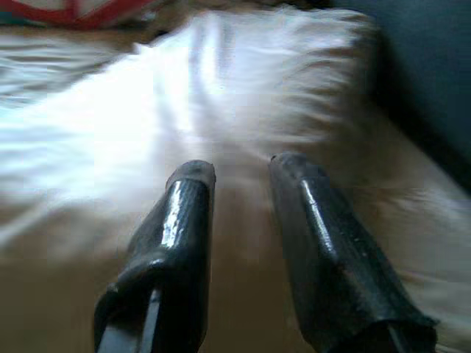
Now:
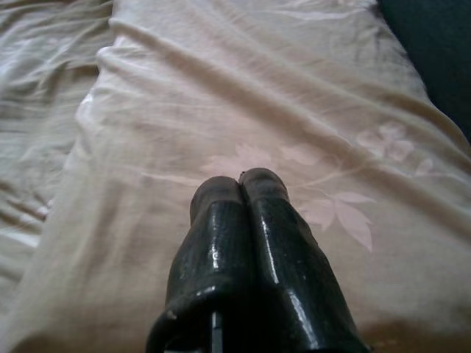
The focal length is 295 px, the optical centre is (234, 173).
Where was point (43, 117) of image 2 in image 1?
hidden
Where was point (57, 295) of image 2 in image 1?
[88, 240]
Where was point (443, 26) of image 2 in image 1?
[453, 53]
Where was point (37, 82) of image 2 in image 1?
hidden
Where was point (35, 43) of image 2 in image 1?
hidden
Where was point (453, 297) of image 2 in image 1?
out of view
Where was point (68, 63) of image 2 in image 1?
hidden
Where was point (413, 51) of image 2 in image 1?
[428, 80]
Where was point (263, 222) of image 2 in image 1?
on the gripper
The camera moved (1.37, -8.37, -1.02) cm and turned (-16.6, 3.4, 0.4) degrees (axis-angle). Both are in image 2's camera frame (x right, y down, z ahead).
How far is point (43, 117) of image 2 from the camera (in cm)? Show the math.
Same point in image 1: hidden, so can't triangulate
Depth ≈ 42.3 cm
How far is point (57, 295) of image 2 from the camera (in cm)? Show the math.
Same point in image 1: (88, 240)
Lens distortion: small
With the camera's turn undone = (88, 240) rotated by (16.6, -3.4, -0.4) degrees = (69, 155)
Parallax in y = 155 - 295 = -140 px
Pixels from centre = 155 - 173 = -18 px
Depth = (focal length * move down - pixels from centre * move ahead) / parallax = (295 * (-8.37) - (-18) * (-1.02)) / (-140) = (-2469.15 - 18.36) / (-140) = -2487.51 / (-140) = 17.8 cm
